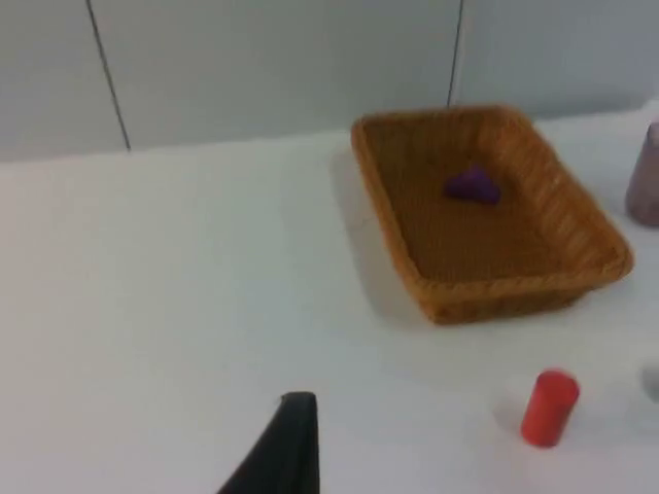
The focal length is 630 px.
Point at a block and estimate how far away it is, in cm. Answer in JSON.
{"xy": [474, 184], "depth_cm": 68.9}
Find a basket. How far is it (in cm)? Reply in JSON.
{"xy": [494, 294], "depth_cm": 51.8}
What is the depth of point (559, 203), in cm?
64.5
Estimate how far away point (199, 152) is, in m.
0.785
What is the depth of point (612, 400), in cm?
50.3
